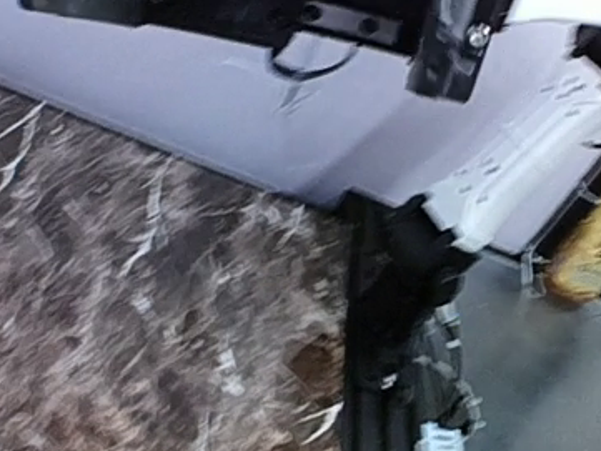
distance camera to the surface at (571, 371) (millimetres):
665
distance camera to the surface at (263, 273) (millimetres):
589
distance camera to the surface at (202, 207) (millimetres):
622
